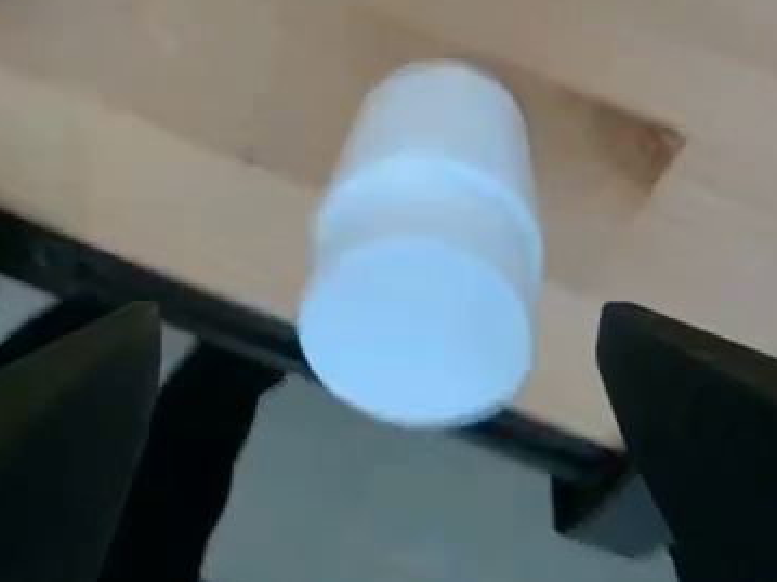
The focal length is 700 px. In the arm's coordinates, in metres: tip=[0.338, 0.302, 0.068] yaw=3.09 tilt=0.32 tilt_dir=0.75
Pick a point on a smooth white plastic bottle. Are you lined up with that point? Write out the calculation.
Smooth white plastic bottle: pixel (418, 306)
Going straight down, the gripper lands at: (375, 327)
Offset right in the picture ≈ 0.006 m
Offset up in the picture ≈ 0.005 m
Picture right, in the arm's axes = (cos(yaw), sin(yaw)) = (cos(3.09), sin(3.09)) = (-0.999, 0.052)
Picture up, in the arm's axes = (-sin(yaw), cos(yaw)) = (-0.052, -0.999)
Move = offset right × picture right + offset up × picture up = 0.006 × (-0.999, 0.052) + 0.005 × (-0.052, -0.999) = (-0.006, -0.005) m
New position = tip + move = (0.338, 0.302) + (-0.006, -0.005) = (0.332, 0.297) m
Length of the move = √((-0.006)² + (-0.005)²) = 0.008 m
Lined up (within 0.02 m)? 0.008 < 0.02, so yes
